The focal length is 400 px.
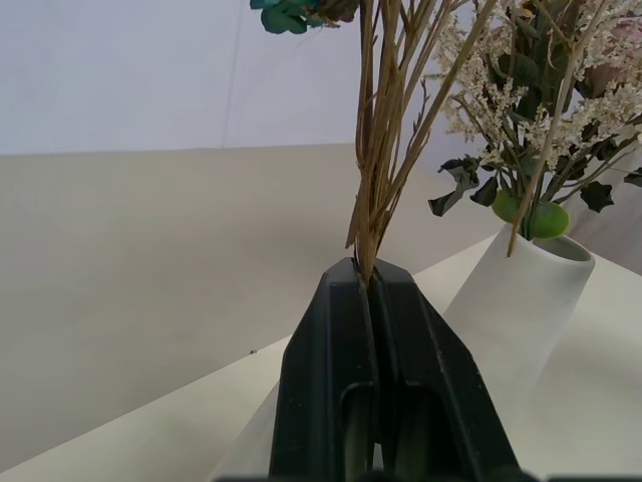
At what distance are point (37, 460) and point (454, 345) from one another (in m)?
0.233

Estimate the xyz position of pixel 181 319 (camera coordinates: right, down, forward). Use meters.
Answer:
(-0.111, 0.061, 0.312)

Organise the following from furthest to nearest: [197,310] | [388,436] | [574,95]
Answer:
[197,310] → [574,95] → [388,436]

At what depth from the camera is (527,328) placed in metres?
0.241

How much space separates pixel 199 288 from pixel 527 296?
25.8cm

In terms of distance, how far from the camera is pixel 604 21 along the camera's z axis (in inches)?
6.17

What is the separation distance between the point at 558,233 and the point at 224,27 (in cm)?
51.3

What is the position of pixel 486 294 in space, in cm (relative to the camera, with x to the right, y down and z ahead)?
(10.4, 3.3, 24.8)

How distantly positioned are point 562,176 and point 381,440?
0.191 metres

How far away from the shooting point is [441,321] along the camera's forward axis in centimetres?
7.2

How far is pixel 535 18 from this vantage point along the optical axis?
7.16 inches

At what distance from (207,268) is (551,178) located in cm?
29.2

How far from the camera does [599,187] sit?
21.2 cm

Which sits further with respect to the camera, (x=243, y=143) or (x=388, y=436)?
(x=243, y=143)

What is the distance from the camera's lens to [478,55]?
19.3 cm

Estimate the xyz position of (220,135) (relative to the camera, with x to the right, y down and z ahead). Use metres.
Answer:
(-0.161, -0.172, 0.631)

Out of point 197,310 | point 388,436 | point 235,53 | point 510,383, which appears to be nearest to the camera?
point 388,436

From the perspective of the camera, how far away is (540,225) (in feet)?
0.750

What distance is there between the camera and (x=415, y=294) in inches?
2.99

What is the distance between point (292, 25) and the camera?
0.340 ft

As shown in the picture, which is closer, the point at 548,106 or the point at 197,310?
the point at 548,106

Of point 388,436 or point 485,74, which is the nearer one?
point 388,436

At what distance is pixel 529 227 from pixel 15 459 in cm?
30.4
